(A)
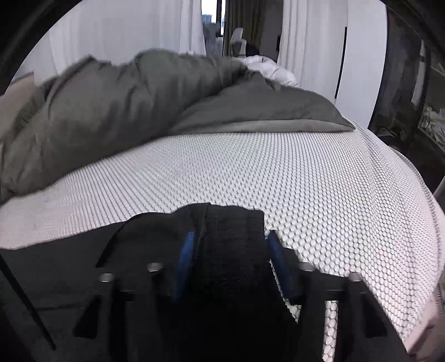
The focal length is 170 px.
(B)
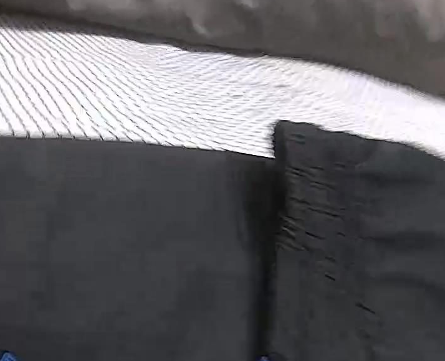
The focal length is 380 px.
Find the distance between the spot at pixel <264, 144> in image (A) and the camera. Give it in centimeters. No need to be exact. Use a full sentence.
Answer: From the look of it, the spot at pixel <264, 144> in image (A) is 39 cm from the camera.
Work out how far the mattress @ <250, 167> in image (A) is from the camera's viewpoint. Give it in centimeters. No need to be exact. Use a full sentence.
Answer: The mattress @ <250, 167> in image (A) appears at a camera distance of 34 cm.
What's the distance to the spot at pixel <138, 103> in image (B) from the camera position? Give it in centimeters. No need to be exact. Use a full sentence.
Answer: Looking through the camera, the spot at pixel <138, 103> in image (B) is about 33 cm away.
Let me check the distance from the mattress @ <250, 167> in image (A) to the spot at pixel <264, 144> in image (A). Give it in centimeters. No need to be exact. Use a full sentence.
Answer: As the crow flies, the mattress @ <250, 167> in image (A) to the spot at pixel <264, 144> in image (A) is 10 cm.
